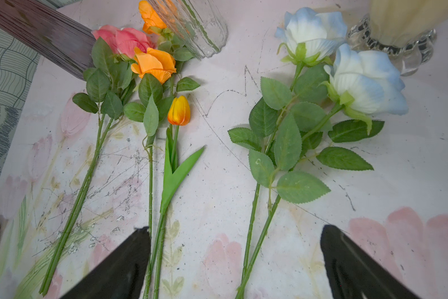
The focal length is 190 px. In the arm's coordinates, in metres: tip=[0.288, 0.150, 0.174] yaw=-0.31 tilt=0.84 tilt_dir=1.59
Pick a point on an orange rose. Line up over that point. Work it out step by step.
Orange rose: at (156, 63)
Going straight down, the gripper lands at: (274, 214)
Gap right in the picture ≈ -0.173 m
Gap up in the picture ≈ 0.209 m
Picture right, in the arm's axes = (cos(yaw), sin(yaw)) = (cos(-0.31), sin(-0.31)) = (0.952, -0.305)
Picture up, in the arm's axes = (-sin(yaw), cos(yaw)) = (0.305, 0.952)
Move = gap right · picture right + gap up · picture up = -0.173 · (0.952, -0.305) + 0.209 · (0.305, 0.952) = (-0.101, 0.252) m
Goal = tip + move = (0.288, 0.150) + (-0.101, 0.252) = (0.187, 0.402) m
Distance to move = √((-0.101)² + 0.252²) = 0.271 m
Lined up already (within 0.02 m)? 0.271 ≥ 0.02, so no
